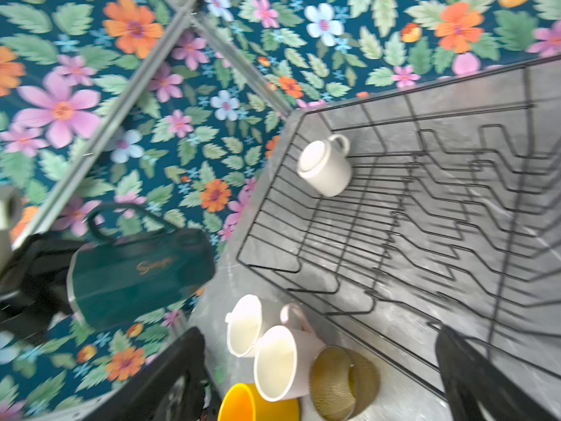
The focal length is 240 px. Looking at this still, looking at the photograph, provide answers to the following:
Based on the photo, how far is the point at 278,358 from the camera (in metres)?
0.367

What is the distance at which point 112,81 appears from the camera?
63.9 cm

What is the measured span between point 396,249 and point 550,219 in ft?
0.607

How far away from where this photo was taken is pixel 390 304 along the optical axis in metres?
0.339

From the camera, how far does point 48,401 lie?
69.4cm

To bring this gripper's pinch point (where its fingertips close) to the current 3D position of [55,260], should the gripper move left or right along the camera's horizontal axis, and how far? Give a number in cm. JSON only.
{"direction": "left", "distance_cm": 24.6}

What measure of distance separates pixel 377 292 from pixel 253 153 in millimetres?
639

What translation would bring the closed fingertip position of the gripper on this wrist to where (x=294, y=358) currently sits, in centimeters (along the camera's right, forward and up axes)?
(0.7, 21.7, -13.1)

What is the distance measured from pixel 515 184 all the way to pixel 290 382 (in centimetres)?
37.9

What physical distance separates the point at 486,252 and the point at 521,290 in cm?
5.2

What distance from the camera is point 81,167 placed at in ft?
2.057

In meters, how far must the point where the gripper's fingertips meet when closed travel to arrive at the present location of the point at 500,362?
0.284

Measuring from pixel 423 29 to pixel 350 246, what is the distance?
15.13 inches

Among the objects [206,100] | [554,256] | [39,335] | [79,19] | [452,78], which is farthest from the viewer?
[206,100]

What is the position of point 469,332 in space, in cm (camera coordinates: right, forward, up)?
(22.8, 25.8, -13.7)

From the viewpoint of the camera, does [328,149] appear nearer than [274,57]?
Yes

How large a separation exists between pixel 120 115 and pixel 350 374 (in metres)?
0.726

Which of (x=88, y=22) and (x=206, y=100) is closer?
(x=88, y=22)

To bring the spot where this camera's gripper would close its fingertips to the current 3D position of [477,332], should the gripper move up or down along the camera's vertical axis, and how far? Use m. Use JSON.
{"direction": "down", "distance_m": 0.087}

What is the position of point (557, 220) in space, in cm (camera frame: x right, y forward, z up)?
(32.1, 23.1, -1.2)

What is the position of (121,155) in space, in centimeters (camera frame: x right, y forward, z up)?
(-40.7, 67.6, 13.5)

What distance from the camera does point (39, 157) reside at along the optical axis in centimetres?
60.5

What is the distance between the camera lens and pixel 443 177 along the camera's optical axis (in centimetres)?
35.1

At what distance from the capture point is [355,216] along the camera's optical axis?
0.442 metres

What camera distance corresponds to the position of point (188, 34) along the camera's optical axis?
27.59 inches

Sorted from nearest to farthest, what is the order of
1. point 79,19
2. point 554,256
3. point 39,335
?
point 554,256 → point 39,335 → point 79,19

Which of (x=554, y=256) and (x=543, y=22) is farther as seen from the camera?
(x=543, y=22)
